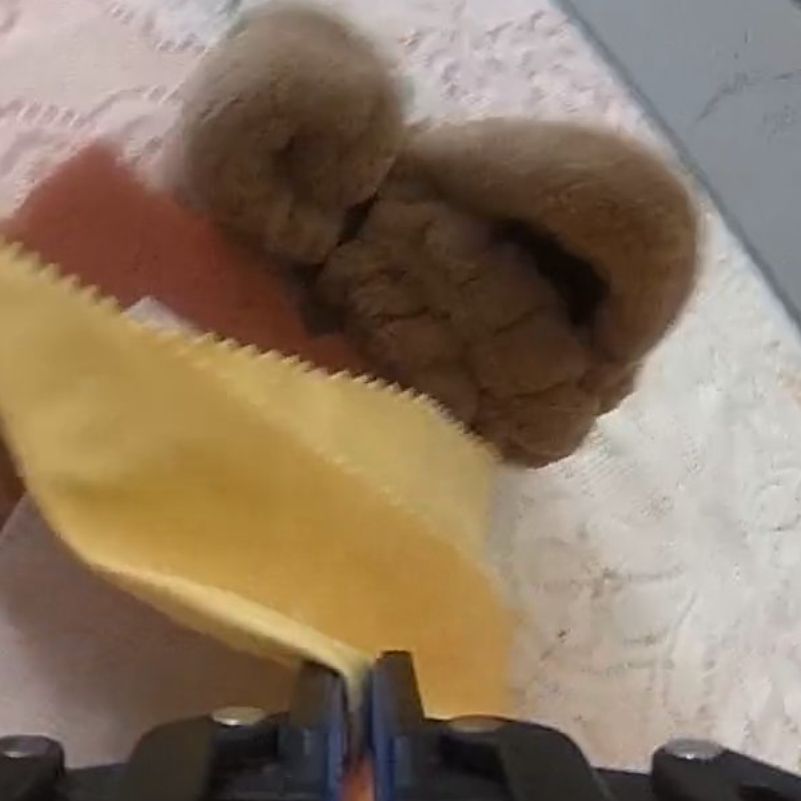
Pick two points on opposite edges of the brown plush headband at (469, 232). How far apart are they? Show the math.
Physical size ≈ 11.5 cm
Endpoints: (203, 59), (650, 351)
Size in the image = √((650 - 203)² + (351 - 59)²) = 534 px
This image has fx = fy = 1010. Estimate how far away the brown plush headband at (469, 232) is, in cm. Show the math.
Depth = focal length × physical size / size in the image = 1010 × 11.5 / 534 = 21.8 cm
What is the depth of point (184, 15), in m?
0.29
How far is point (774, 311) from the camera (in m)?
0.46
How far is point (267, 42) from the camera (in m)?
0.19
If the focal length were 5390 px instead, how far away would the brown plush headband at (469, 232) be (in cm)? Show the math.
Depth = focal length × physical size / size in the image = 5390 × 11.5 / 534 = 116.1 cm
